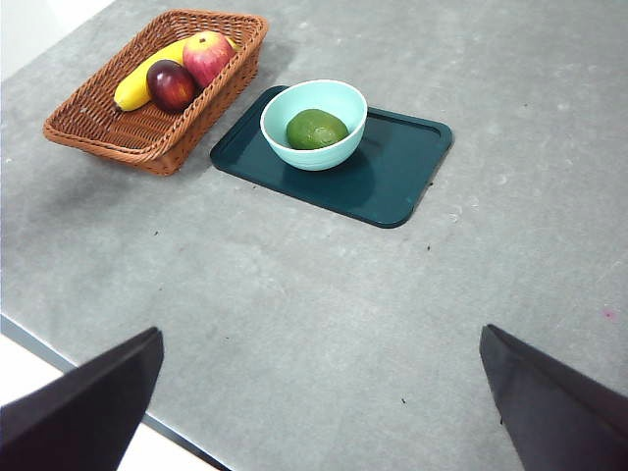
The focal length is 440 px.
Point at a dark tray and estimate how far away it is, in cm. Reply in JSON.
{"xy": [376, 186], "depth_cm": 49.0}
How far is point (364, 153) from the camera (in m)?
0.52
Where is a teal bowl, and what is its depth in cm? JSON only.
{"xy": [335, 97], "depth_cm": 51.6}
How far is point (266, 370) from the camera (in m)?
0.39
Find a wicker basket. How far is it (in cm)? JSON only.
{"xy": [155, 149], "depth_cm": 48.8}
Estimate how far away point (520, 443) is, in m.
0.10
